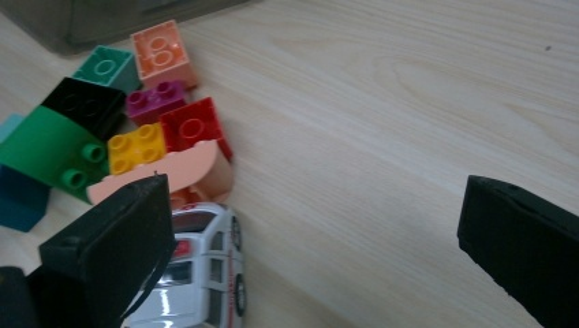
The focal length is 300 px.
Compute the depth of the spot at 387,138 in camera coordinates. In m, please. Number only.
0.172
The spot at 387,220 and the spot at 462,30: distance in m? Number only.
0.153
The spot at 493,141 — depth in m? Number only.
0.164
